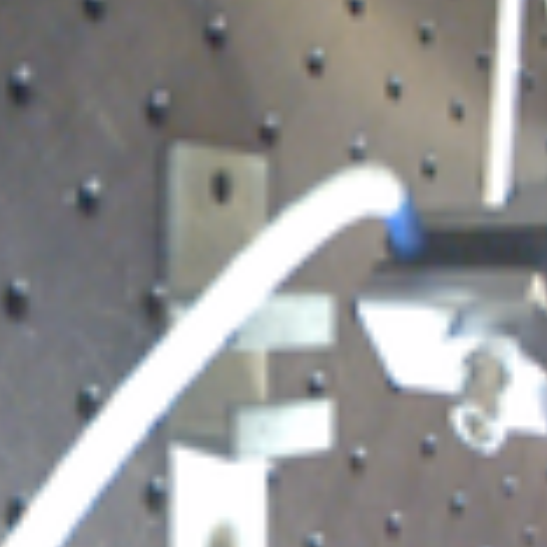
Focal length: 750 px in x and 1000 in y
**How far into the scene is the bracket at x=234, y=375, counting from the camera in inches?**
6.9 inches

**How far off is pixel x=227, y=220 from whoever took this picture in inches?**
6.9 inches

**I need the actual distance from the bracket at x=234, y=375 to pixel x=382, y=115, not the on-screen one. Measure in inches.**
3.1 inches

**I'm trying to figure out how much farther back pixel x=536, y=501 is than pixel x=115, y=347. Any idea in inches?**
4.5 inches

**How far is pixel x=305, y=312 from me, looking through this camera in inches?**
6.3 inches

